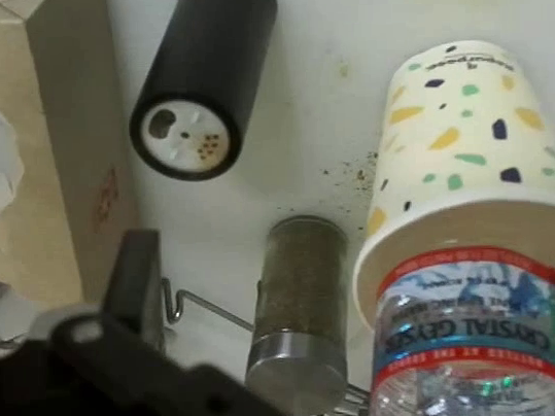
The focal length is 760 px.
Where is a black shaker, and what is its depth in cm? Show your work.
Pixel: (212, 64)
Endpoints: (157, 54), (257, 87)
Size in the image = √((257 - 157)² + (87 - 54)²) = 105 px
True size ≈ 3.6 cm
Distance = focal length × true size / size in the image = 760 × 3.6 / 105 = 26.1 cm
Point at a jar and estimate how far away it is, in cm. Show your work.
Pixel: (301, 306)
Endpoints: (254, 315), (346, 315)
Size in the image = 346 - 254 = 92 px
True size ≈ 4.2 cm
Distance = focal length × true size / size in the image = 760 × 4.2 / 92 = 34.7 cm
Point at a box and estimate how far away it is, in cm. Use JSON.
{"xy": [58, 145], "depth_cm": 28.5}
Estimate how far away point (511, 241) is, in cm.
22.4
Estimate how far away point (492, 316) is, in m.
0.207
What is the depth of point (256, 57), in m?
0.272
